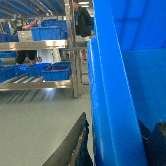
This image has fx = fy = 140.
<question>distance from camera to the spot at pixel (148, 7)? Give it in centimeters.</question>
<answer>18.6 centimeters</answer>
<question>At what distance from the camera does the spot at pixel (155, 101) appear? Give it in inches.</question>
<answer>9.4 inches</answer>
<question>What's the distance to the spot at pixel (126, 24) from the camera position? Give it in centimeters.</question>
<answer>21.5 centimeters</answer>
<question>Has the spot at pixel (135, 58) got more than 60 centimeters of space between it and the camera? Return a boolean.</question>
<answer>False</answer>
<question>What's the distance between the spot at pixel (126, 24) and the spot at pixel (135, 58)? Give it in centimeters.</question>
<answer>8.5 centimeters</answer>
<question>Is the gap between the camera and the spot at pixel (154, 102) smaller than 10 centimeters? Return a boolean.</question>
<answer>False</answer>
